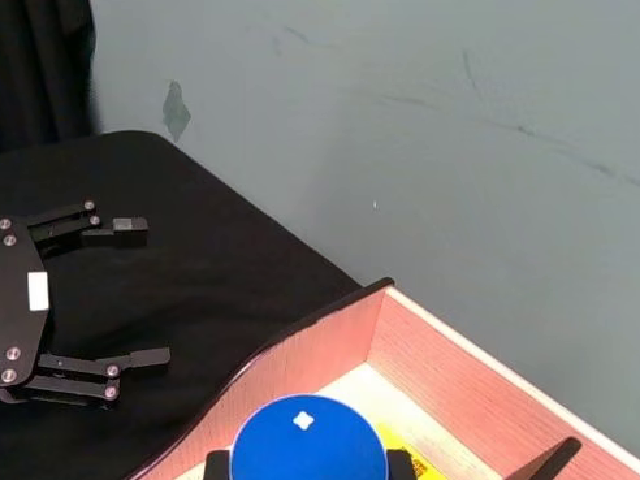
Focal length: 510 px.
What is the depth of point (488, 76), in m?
0.322
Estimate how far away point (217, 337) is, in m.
0.415
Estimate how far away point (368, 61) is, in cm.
38.9
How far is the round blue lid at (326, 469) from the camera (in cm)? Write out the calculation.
Actual span ≈ 4.5 cm
Edges: (230, 469), (386, 469)
Apparent span = 386 - 230 = 156 px
Distance from the camera = focal length * actual span / apparent span = 510 * 4.5 / 156 = 14.7 cm
